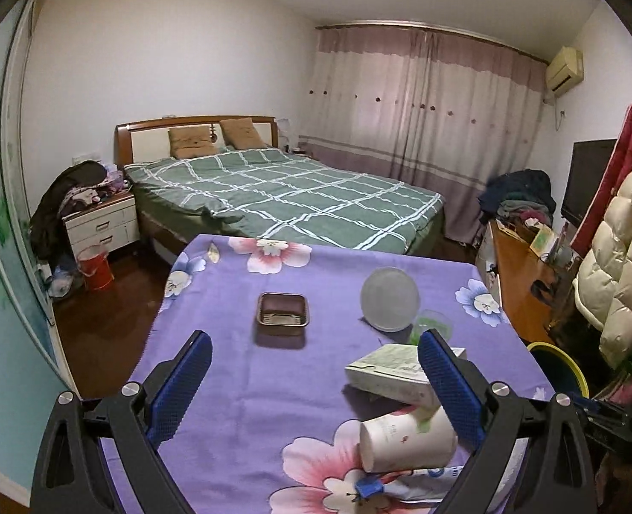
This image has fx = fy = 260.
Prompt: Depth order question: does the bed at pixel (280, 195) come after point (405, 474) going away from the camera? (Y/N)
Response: Y

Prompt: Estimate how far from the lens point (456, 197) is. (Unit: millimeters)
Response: 2626

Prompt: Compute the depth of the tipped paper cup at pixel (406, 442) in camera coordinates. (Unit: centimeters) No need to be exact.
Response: 18

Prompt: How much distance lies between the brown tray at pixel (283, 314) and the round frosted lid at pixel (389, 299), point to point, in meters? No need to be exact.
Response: 0.16

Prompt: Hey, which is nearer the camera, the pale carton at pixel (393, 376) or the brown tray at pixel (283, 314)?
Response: pale carton

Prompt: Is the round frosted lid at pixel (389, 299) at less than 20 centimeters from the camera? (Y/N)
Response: N

